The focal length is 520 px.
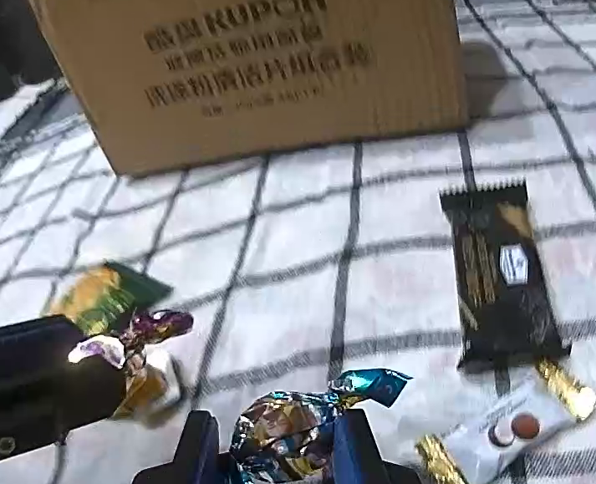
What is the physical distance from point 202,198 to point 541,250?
190mm

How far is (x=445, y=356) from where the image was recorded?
180 mm

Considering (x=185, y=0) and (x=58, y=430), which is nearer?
(x=58, y=430)

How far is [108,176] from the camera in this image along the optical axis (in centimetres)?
36.4

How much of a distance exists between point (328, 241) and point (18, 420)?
6.61 inches

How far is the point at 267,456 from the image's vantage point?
113mm

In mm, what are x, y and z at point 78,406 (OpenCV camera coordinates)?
(-55, 40, 116)

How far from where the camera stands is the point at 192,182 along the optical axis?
31.9 cm

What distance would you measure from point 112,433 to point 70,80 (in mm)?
217

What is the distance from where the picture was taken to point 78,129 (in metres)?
0.468

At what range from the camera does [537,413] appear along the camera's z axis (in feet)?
0.470

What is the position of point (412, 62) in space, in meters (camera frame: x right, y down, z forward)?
(0.060, -0.094, 0.254)

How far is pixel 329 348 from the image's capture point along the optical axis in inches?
7.75

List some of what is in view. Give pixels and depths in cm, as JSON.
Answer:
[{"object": "blue-and-gold foil candy", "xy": [281, 434], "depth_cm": 11.6}]

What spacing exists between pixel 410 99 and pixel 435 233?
85mm

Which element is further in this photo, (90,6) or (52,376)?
(90,6)

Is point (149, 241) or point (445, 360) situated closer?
point (445, 360)

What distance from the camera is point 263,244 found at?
0.254 meters
